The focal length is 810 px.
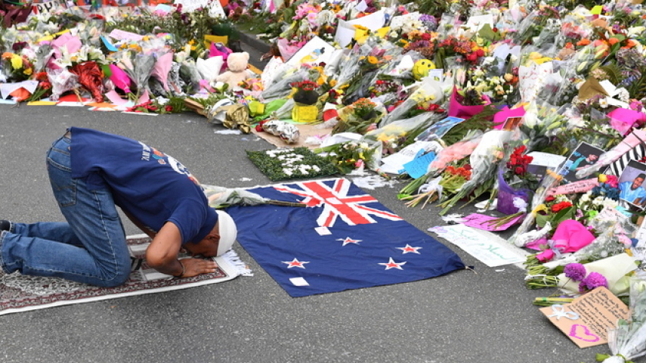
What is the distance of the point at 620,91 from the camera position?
6074 millimetres

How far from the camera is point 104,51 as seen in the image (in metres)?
9.48

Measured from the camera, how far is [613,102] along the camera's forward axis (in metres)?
5.93

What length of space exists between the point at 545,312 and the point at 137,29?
295 inches

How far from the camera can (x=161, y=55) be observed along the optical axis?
9.15 meters

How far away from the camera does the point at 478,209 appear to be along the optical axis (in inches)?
229

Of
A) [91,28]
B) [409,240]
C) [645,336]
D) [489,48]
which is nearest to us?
[645,336]

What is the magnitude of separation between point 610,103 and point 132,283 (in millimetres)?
3652

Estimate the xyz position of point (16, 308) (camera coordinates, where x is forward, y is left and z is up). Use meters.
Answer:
(4.30, 1.60, -0.66)

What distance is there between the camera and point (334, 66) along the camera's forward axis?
9.14 meters

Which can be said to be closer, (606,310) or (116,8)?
(606,310)

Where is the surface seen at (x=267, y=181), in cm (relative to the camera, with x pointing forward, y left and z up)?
(646, 44, 0)

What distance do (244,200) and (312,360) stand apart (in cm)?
211

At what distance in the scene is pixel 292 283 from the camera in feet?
15.4

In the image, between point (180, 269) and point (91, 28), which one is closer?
point (180, 269)

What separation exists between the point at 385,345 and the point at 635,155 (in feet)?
8.13

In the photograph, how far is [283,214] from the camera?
5.69 meters

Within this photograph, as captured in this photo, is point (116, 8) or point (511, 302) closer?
point (511, 302)

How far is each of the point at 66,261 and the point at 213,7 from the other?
7845mm

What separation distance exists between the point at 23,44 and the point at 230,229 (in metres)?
5.57

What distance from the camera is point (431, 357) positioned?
393 centimetres

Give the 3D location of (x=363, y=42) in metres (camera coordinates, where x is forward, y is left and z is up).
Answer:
(9.10, -0.45, 1.57)

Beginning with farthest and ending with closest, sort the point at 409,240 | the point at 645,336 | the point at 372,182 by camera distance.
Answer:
the point at 372,182 → the point at 409,240 → the point at 645,336
